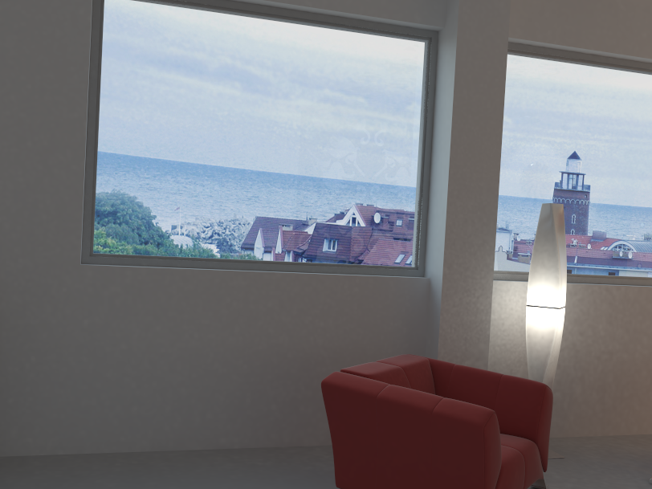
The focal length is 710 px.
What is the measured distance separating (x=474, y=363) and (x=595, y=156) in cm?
199

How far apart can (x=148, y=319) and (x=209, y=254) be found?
0.60 meters

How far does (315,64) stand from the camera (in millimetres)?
5000

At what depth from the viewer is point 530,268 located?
5.01 m

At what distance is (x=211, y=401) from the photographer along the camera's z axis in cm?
472

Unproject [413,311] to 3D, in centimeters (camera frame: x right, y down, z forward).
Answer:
(63, 49, 513)

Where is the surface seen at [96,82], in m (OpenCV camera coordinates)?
(-1.46, -1.03, 4.55)

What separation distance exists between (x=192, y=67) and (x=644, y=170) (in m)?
3.69

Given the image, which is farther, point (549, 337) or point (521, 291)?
point (521, 291)

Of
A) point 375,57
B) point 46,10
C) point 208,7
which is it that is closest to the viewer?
point 46,10

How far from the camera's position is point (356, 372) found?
3856 millimetres

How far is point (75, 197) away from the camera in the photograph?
4439mm

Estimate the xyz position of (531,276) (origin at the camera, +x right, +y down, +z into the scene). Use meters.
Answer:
(1.45, 0.23, 5.00)

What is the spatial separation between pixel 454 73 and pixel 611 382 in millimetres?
2752

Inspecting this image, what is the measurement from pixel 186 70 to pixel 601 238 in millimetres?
3463

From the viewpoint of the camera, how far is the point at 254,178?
490cm

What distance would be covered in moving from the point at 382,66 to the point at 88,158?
214cm

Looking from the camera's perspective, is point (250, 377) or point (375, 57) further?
point (375, 57)

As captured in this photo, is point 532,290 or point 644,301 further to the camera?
point 644,301

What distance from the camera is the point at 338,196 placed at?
16.6 feet

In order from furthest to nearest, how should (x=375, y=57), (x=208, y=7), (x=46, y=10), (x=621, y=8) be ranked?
(x=621, y=8) → (x=375, y=57) → (x=208, y=7) → (x=46, y=10)

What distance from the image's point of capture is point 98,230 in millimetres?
4606

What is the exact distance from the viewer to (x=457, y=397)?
4.28 meters
